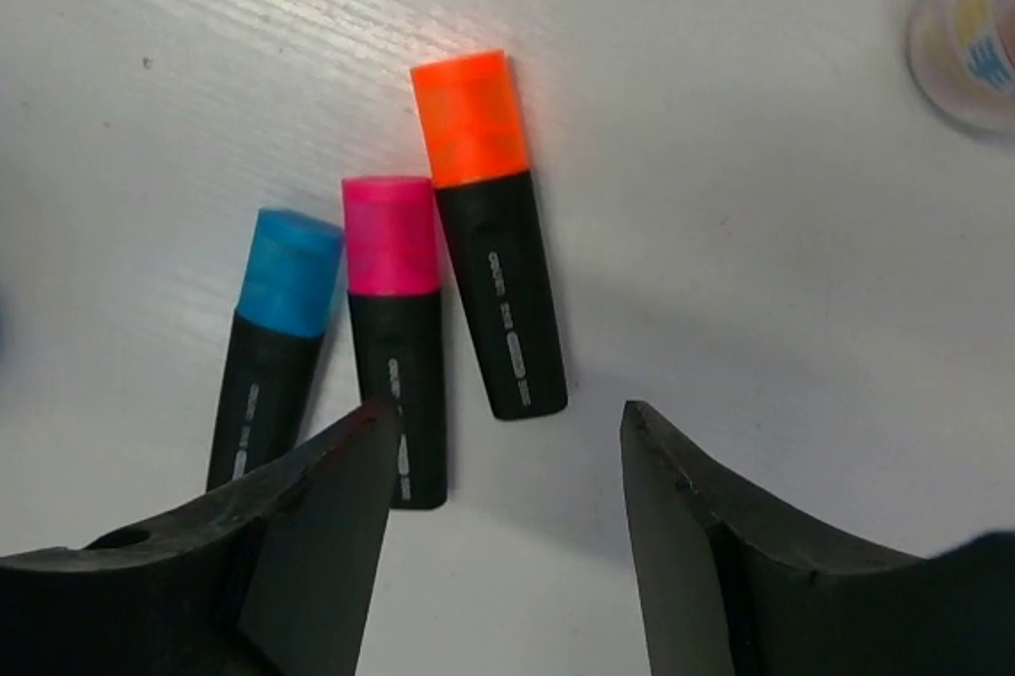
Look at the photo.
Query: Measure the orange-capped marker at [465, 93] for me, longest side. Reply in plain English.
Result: It's about 4.0in long.
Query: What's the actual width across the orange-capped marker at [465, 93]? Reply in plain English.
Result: About 1.0in across.
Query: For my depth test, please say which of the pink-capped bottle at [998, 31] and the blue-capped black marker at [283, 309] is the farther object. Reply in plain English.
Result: The blue-capped black marker is further away.
